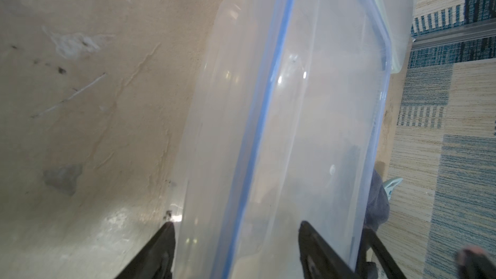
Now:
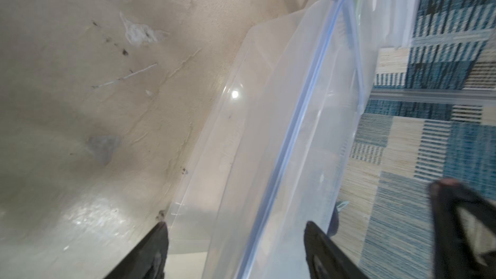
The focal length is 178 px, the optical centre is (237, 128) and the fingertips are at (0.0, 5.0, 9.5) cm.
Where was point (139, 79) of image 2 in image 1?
[87, 96]
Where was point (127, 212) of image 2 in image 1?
[112, 238]
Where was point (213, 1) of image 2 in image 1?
out of view
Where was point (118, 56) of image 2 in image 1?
[54, 76]
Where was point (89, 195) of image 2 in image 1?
[59, 230]
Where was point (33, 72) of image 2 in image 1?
out of view
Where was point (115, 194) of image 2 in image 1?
[91, 223]
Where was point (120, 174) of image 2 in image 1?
[92, 202]
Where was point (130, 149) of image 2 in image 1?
[97, 173]
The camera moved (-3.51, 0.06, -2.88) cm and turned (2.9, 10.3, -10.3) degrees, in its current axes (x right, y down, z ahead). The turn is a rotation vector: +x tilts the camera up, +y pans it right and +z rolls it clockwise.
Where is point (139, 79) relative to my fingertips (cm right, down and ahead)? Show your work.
In image 1: (87, 96)
Lens distortion: small
With the camera's turn undone = (87, 96) rotated by (-2.9, -10.3, 10.3) degrees = (34, 66)
Disparity in x = 34 − 139 = -105 px
Pixels from centre = 34 − 237 = -203 px
Depth = (focal length × move right − pixels from centre × move ahead) ÷ disparity = (178 × (-3.51) − (-203) × (-2.88)) ÷ (-105) = (-624.78 − 584.64) ÷ (-105) = -1209.42 ÷ (-105) = 11.5 cm
Right of the camera ≈ -6.4 cm
Down from the camera ≈ -3.0 cm
From the fingertips = (right, down, depth) − fingertips = (-6.4, -3.0, 11.5) − (0.0, 5.0, 9.5) = (-6.4, -8.0, 2.0) cm
Between the fingers? no
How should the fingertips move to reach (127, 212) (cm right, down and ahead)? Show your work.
In image 1: (112, 238)
Lens distortion: small
With the camera's turn undone = (112, 238) rotated by (-2.9, -10.3, 10.3) degrees = (27, 239)
Disparity in x = 27 − 127 = -100 px
Pixels from centre = 27 − 237 = -210 px
Depth = (focal length × move right − pixels from centre × move ahead) ÷ disparity = (178 × (-3.51) − (-210) × (-2.88)) ÷ (-100) = (-624.78 − 604.8) ÷ (-100) = -1229.58 ÷ (-100) = 12.3 cm
Right of the camera ≈ -7.6 cm
Down from the camera ≈ 5.4 cm
From the fingertips = (right, down, depth) − fingertips = (-7.6, 5.4, 12.3) − (0.0, 5.0, 9.5) = (-7.6, 0.4, 2.8) cm
Between the fingers? no
